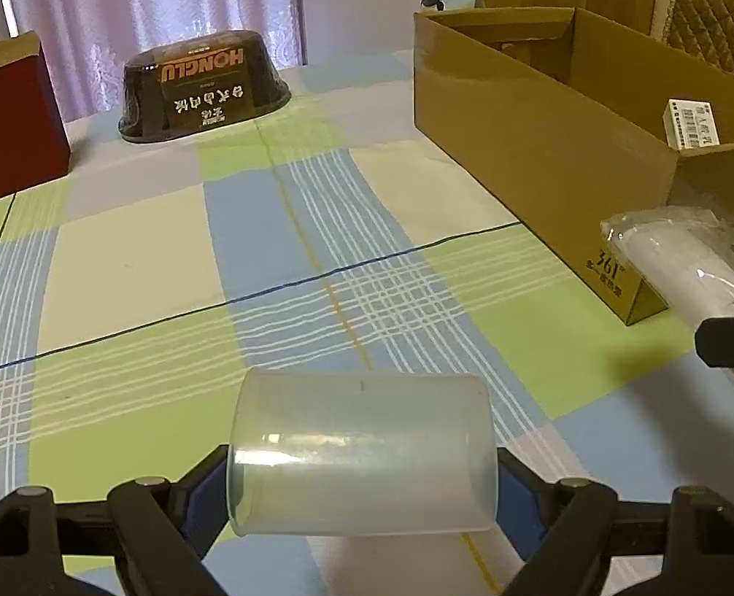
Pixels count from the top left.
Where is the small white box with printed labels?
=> In the open cardboard box
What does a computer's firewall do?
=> It filters network traffic to block unwanted connections.
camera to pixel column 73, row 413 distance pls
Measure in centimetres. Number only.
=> 30
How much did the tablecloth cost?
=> I can't tell the tablecloth's price from a photo.
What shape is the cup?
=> The cup is roughly cylindrical.
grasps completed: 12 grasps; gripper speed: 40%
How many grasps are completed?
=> 12 grasps
